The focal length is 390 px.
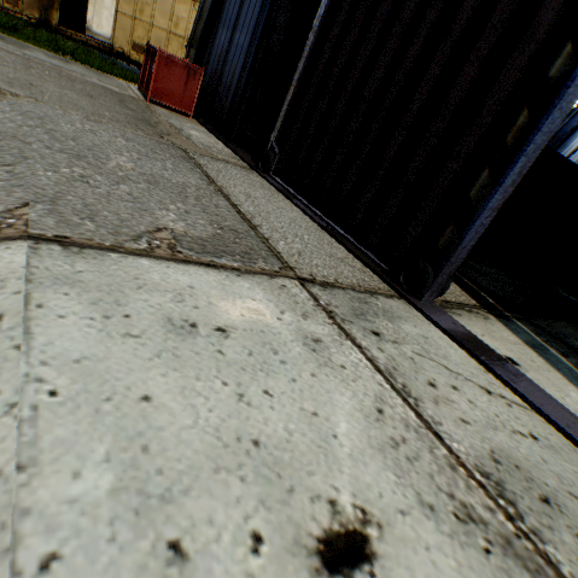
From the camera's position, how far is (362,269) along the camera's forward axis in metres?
4.92

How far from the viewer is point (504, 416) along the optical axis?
3.07 m

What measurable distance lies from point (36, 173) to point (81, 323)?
2189mm

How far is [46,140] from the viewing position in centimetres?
420

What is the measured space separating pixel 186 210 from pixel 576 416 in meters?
4.15

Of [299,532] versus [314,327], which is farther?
[314,327]

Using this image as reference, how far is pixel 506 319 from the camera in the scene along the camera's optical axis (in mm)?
5723

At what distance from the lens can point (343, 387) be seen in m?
2.47

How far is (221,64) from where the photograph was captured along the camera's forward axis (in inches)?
413

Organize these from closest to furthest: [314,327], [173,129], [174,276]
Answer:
1. [174,276]
2. [314,327]
3. [173,129]

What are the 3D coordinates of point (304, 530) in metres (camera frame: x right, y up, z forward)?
(0.06, -0.96, 1.48)

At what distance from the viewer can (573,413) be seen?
3.72m

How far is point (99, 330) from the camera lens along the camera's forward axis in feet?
6.42

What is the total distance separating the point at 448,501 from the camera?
1980 mm

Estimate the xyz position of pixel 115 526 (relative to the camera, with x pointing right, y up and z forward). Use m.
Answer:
(-0.58, -0.79, 1.18)

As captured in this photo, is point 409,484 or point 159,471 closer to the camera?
point 159,471

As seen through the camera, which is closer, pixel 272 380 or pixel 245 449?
pixel 245 449

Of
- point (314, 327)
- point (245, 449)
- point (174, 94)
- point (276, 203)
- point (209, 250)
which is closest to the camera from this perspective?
point (245, 449)

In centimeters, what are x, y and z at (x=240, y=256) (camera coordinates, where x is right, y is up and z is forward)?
(-47, 30, 364)

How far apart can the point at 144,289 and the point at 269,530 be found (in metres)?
1.66

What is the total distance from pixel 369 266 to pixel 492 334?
1657mm

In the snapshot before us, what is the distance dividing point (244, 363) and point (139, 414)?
0.75 m

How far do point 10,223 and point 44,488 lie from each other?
2.05 metres
